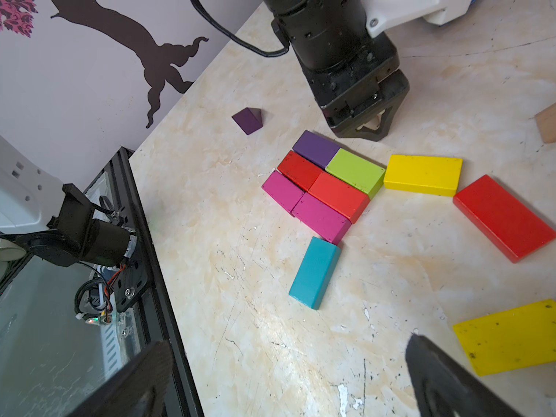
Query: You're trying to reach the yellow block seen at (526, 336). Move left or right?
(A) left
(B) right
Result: (B)
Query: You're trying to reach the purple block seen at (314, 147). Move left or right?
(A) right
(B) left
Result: (A)
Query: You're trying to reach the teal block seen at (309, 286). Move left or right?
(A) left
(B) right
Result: (B)
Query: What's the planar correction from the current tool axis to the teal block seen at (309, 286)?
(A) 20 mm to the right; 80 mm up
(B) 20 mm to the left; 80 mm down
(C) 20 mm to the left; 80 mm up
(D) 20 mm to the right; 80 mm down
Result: (D)
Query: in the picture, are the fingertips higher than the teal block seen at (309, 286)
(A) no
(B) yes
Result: (A)
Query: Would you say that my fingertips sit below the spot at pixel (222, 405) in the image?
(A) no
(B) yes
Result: (A)
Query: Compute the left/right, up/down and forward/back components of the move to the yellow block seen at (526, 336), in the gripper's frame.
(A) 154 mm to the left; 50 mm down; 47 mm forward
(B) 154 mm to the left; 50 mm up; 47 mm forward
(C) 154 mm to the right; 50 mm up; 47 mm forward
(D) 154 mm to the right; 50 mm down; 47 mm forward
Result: (D)
